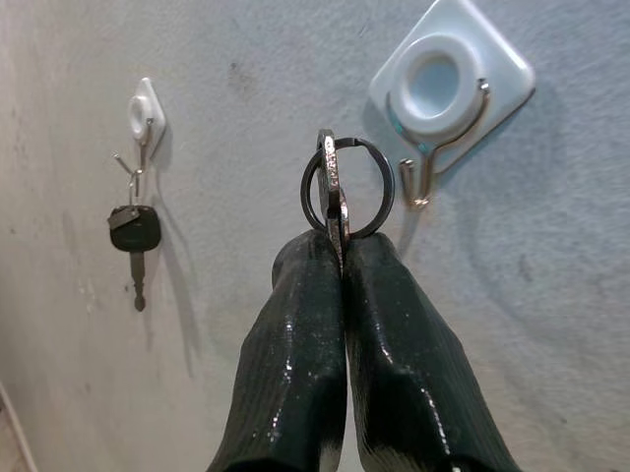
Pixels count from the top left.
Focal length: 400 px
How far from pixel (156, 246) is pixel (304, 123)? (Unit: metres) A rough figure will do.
0.17 m.
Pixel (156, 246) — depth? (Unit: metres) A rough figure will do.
0.29 m.
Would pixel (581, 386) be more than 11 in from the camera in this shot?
No.
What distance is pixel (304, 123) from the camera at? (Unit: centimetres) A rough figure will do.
17 cm.
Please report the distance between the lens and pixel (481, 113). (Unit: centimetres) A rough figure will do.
12 cm.
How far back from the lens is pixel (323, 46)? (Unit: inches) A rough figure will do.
6 in.
